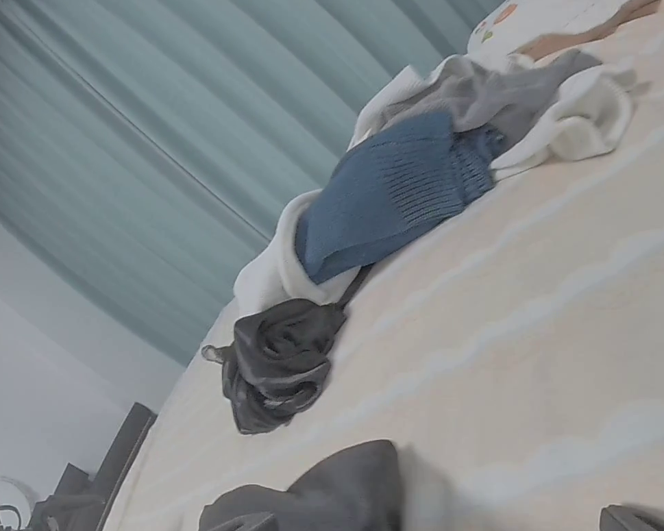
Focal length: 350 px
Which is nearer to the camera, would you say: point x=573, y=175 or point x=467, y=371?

point x=467, y=371

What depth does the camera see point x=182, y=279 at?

~228.2 cm

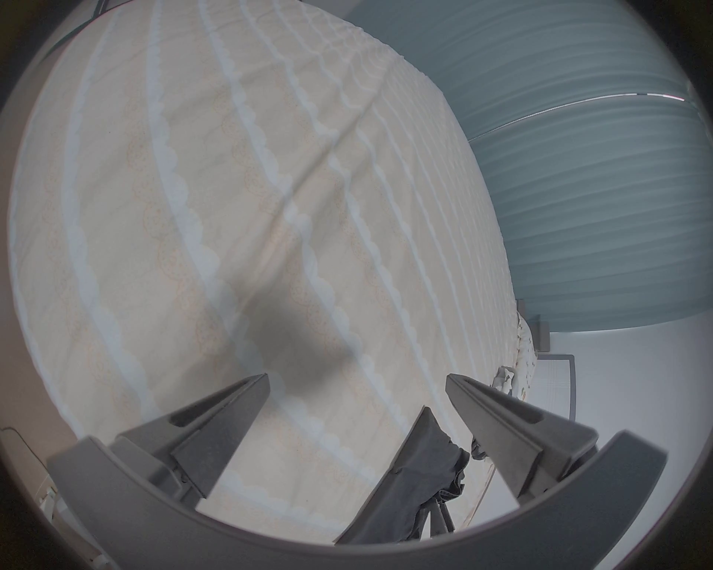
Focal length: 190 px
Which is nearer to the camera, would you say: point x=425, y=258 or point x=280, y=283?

point x=280, y=283

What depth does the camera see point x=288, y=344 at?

~13.4 cm

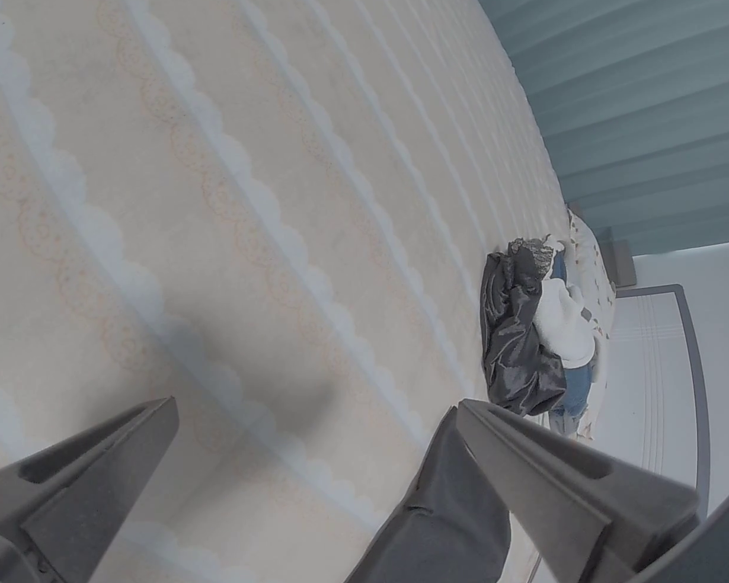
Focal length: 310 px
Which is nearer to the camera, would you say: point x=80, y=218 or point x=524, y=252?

point x=80, y=218

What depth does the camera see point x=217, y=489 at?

~12.4 cm

